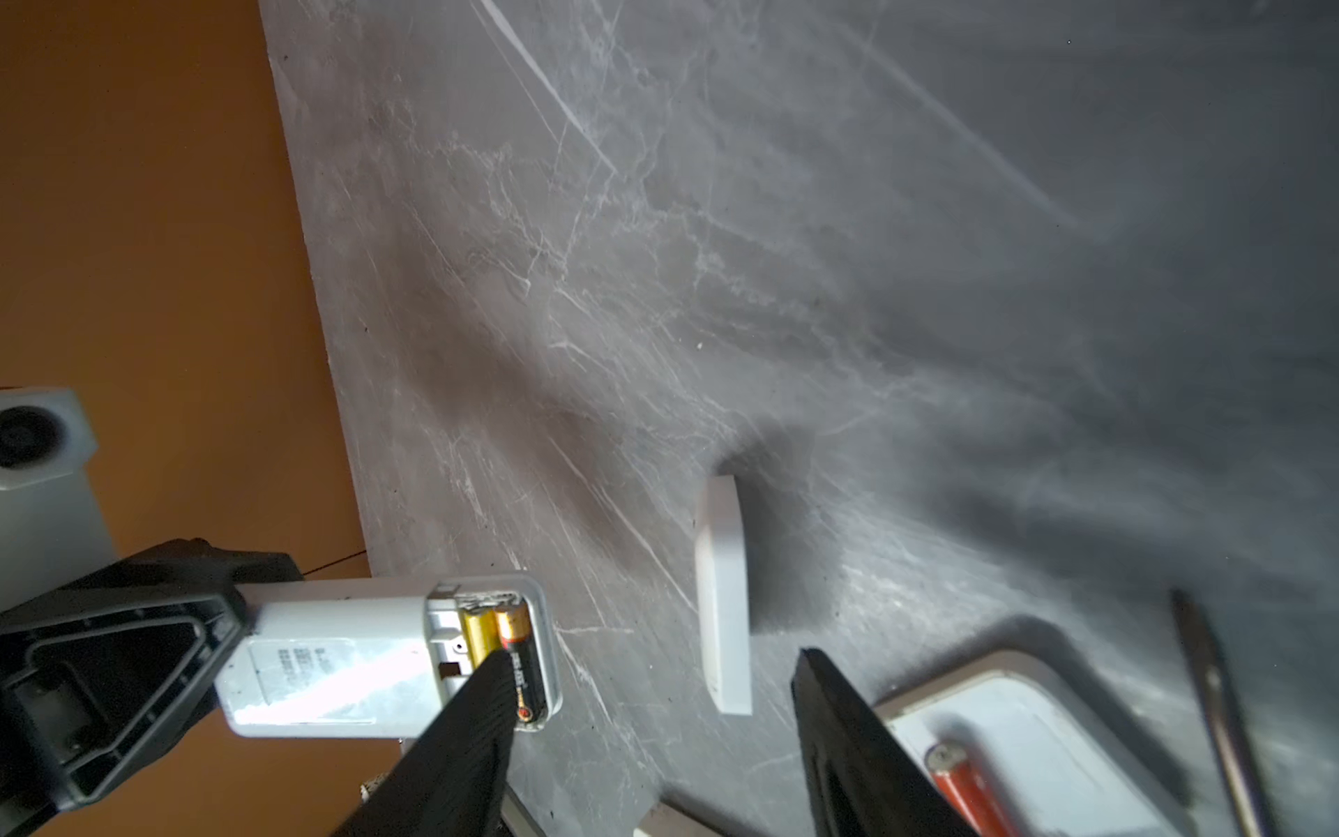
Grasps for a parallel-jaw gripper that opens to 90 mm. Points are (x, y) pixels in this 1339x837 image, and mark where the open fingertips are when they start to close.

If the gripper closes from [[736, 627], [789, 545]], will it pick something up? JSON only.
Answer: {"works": false, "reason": "too_narrow"}

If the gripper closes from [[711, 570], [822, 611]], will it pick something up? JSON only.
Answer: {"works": true}

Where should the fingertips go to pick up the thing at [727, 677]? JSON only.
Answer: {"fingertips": [[686, 561], [863, 624]]}

